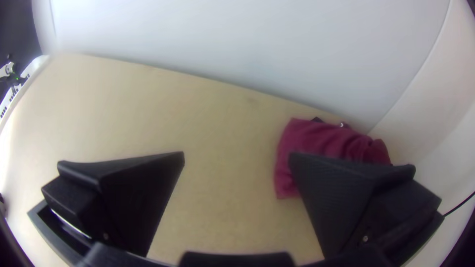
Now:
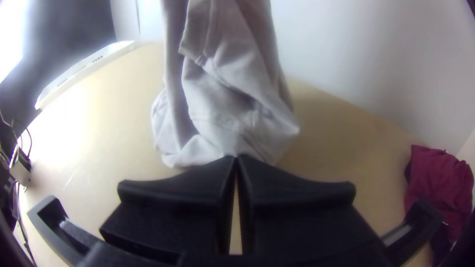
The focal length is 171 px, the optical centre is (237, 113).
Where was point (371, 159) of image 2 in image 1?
[229, 138]
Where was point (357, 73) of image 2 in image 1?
[233, 49]
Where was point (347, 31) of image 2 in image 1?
[215, 11]
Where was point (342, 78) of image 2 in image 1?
[218, 56]
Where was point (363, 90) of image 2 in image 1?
[243, 64]
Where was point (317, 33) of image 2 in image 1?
[187, 18]
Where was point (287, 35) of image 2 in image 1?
[161, 25]
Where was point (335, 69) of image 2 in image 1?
[210, 48]
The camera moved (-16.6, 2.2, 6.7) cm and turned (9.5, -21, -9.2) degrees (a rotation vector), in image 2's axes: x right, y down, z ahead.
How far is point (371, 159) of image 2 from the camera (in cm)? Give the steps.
Same point in image 1: (229, 138)
Lens distortion: too large to triangulate
Depth by eye ≈ 24.3 cm
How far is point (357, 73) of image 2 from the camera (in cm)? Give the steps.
Same point in image 1: (233, 49)
Lens distortion: too large to triangulate
Depth by eye ≈ 39.7 cm
